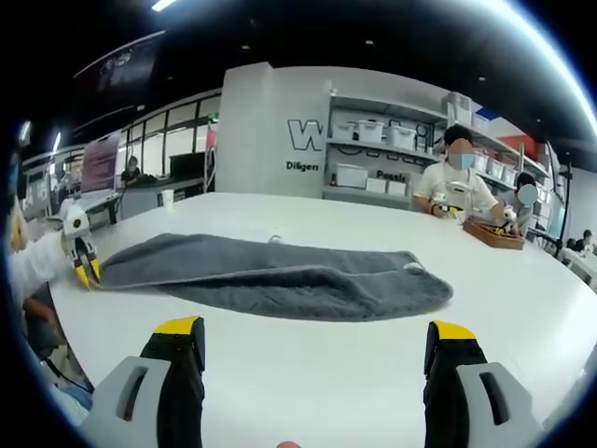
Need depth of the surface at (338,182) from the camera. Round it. 93 in
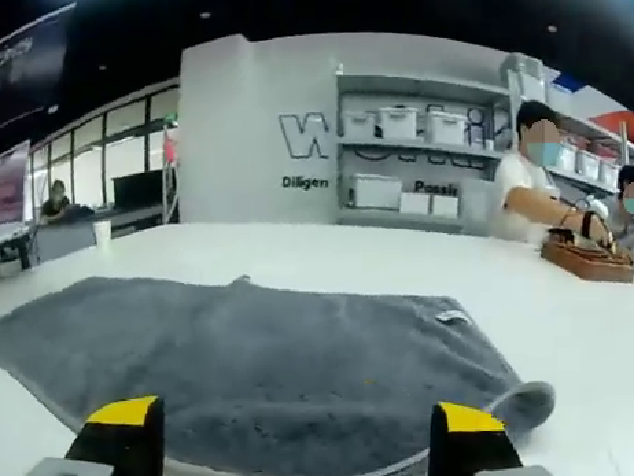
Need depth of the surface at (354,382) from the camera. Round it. 9 in
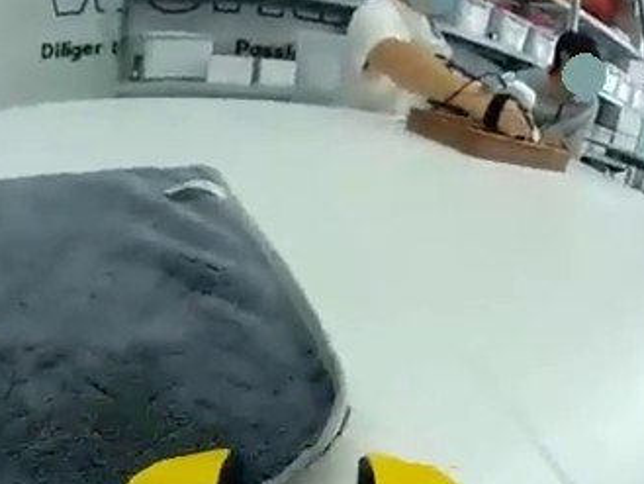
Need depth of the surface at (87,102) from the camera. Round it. 34 in
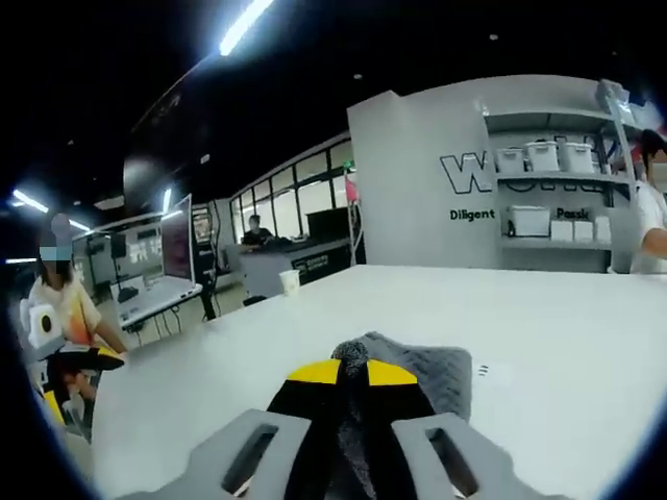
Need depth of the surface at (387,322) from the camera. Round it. 20 in
